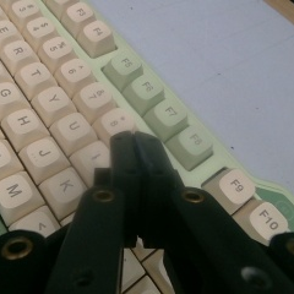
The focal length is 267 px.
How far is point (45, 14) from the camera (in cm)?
16.7
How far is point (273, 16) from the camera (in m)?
0.294
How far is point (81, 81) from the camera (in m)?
0.140
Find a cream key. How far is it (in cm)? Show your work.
Position in the image: (37, 103)
Opposite edges: (39, 113), (66, 97)
Apparent size = √((66 - 39)² + (113 - 97)²) = 31 px
True size ≈ 1.6 cm
Distance from the camera = focal length · true size / apparent size = 267 · 1.6 / 31 = 13.8 cm
